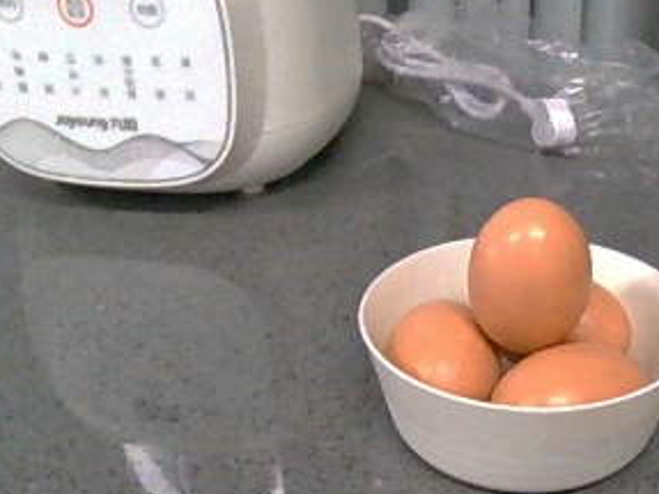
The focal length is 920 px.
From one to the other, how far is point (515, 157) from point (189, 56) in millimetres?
225

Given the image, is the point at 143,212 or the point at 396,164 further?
the point at 396,164

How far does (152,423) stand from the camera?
0.355m

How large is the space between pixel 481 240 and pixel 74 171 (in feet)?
0.911

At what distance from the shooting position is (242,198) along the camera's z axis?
1.787ft

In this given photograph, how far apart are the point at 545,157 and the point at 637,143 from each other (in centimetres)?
6.0

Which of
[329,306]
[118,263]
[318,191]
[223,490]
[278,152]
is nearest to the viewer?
[223,490]

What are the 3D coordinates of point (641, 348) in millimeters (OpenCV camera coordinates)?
(118, 38, 333)

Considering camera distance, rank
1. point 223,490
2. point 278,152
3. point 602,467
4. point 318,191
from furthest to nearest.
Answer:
1. point 318,191
2. point 278,152
3. point 223,490
4. point 602,467

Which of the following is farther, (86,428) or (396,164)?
(396,164)

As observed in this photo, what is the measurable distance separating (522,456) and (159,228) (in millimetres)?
286

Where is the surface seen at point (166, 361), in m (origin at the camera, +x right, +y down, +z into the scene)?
(-0.067, 0.049, 0.394)

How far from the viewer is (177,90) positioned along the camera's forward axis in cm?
47.9

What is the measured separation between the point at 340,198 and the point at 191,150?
0.093m

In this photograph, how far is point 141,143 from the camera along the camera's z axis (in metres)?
0.496

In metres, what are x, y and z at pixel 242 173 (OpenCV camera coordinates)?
(-0.046, -0.039, 0.513)

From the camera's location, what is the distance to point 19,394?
37.9cm

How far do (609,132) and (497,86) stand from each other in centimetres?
8.9

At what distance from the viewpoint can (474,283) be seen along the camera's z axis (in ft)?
1.020

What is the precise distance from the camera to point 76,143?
0.505 m

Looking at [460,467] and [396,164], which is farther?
[396,164]

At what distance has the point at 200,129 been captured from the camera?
0.486 meters

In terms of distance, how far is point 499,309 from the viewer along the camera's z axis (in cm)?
30.2
